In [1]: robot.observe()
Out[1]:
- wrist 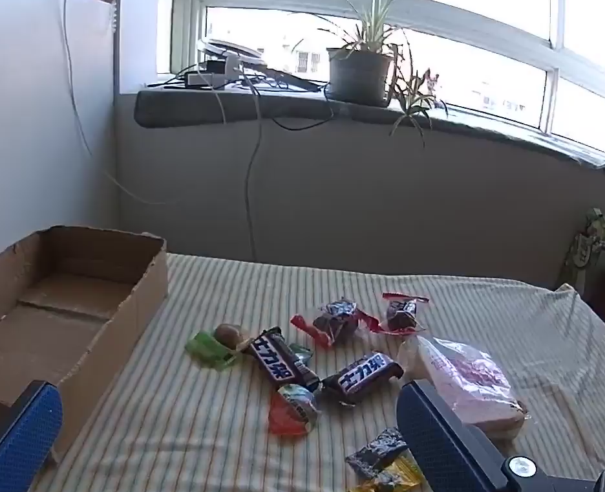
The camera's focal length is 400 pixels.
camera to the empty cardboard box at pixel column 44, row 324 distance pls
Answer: approximately 12.8 inches
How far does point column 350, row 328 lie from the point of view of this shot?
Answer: approximately 15.1 inches
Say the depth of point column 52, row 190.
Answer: approximately 20.3 inches
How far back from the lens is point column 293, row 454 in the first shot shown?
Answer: approximately 10.0 inches
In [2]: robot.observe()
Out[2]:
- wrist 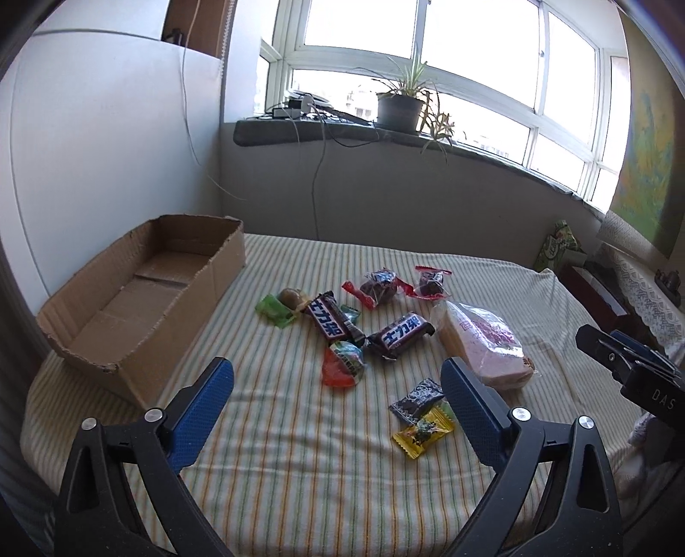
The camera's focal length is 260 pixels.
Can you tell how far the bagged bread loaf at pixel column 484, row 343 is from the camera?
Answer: approximately 8.4 inches
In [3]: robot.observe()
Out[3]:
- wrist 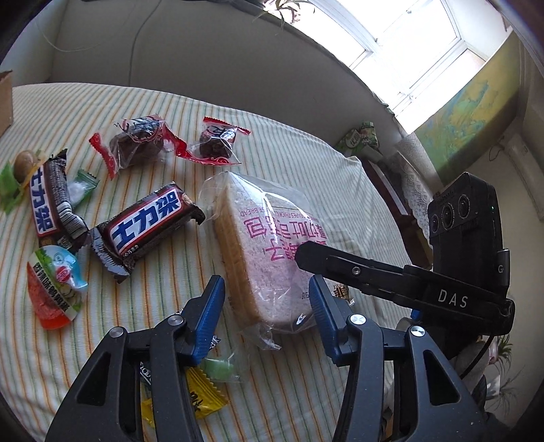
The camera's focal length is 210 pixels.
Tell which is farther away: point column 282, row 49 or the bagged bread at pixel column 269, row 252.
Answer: point column 282, row 49
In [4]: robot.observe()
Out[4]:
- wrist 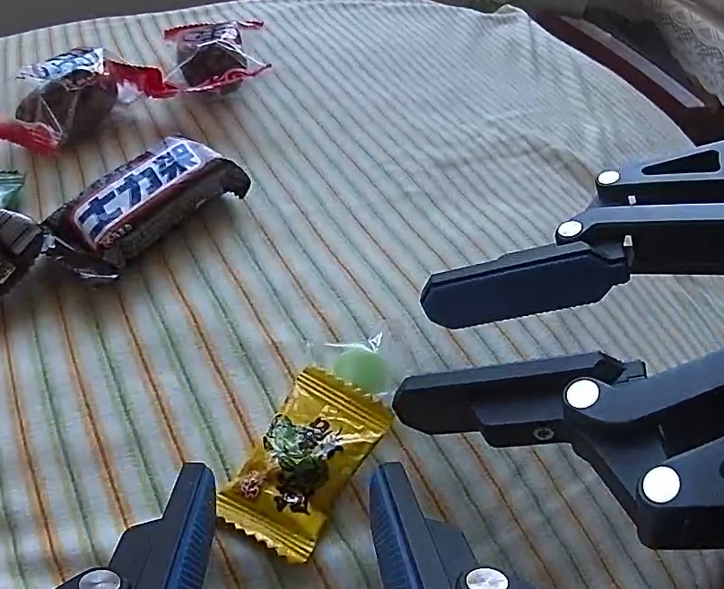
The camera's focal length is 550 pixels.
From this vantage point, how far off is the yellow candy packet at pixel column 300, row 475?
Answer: approximately 4.9 inches
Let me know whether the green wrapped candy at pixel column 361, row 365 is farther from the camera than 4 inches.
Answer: yes
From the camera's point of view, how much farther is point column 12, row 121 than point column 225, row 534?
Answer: approximately 2.5 inches
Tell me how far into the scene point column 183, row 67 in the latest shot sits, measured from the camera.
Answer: approximately 9.2 inches
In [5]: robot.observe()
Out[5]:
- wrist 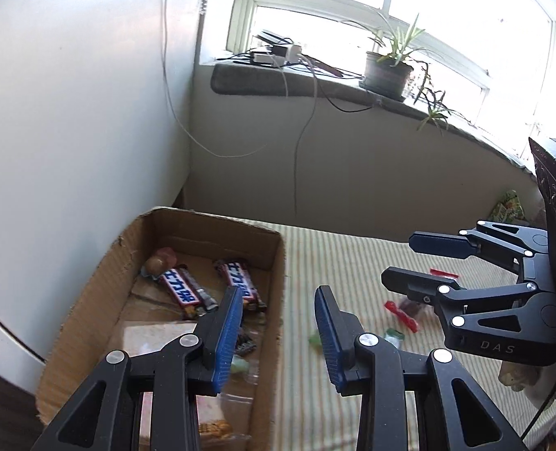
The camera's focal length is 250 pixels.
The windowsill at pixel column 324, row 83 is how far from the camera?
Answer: approximately 20.9 inches
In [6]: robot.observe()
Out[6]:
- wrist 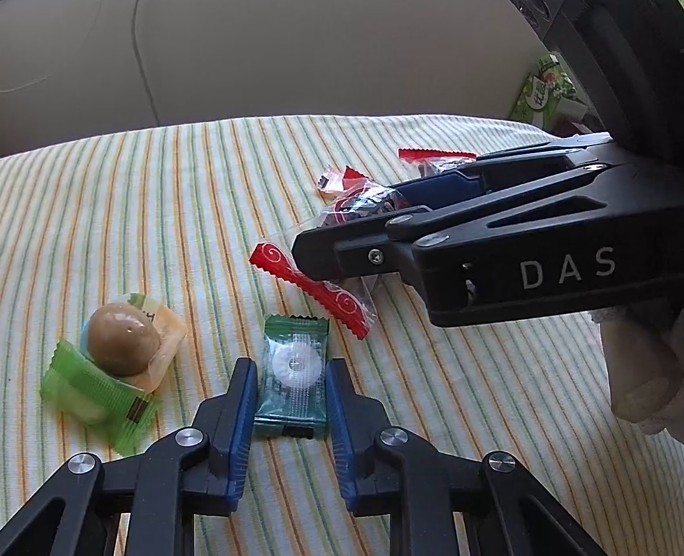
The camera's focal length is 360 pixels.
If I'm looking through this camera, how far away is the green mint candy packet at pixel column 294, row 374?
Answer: approximately 4.7 inches
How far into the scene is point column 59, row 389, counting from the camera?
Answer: approximately 3.6 inches
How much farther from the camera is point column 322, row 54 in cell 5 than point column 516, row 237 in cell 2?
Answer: 12.3 inches
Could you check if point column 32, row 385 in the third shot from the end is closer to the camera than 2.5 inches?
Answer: no
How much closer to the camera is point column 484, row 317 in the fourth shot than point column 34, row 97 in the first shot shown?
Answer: 10.9 inches
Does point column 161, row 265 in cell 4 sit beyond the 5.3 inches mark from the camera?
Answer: yes
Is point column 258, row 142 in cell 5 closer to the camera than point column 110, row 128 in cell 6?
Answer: no
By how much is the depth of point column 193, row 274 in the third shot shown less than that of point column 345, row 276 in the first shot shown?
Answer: 14.9 inches
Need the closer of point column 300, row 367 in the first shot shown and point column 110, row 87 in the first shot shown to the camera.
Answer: point column 300, row 367 in the first shot shown
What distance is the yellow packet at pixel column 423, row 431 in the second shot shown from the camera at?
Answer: approximately 6.8 inches
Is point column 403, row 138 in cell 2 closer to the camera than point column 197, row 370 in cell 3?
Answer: no
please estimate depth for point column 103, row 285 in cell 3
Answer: approximately 3.5 inches
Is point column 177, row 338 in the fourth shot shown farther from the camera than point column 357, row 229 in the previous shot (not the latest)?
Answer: no
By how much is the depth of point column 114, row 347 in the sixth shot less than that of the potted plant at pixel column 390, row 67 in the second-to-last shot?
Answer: 16.3 inches
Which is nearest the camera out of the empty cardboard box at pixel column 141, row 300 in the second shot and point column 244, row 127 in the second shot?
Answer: the empty cardboard box at pixel column 141, row 300 in the second shot
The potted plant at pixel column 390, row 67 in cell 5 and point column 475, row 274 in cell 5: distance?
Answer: approximately 21.0 inches
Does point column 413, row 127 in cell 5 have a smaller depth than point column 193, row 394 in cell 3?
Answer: no
